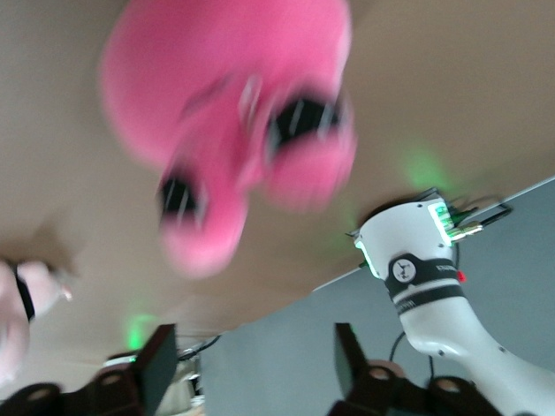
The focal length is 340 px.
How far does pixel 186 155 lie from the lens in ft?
0.587

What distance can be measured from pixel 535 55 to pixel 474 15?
0.117 metres

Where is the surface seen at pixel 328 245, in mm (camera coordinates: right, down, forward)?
(106, 79, 714)

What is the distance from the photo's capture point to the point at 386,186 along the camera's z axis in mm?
559

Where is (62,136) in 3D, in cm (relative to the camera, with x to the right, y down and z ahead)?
(-22.1, -7.4, 35.0)

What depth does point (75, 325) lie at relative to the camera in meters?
0.814

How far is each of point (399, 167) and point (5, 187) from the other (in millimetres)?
517

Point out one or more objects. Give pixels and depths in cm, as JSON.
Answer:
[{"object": "toy", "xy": [237, 129], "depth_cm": 17.6}]

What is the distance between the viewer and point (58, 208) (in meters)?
0.445

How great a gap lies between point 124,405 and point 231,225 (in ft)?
0.321

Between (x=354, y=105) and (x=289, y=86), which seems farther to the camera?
(x=354, y=105)

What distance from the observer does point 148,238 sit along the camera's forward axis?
54.7 cm

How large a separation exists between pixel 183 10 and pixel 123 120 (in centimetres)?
8.4

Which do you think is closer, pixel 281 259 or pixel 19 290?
pixel 19 290

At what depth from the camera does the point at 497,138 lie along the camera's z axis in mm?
503

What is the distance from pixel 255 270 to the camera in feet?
2.454

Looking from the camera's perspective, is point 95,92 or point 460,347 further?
point 460,347

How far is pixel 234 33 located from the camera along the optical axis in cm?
17.9
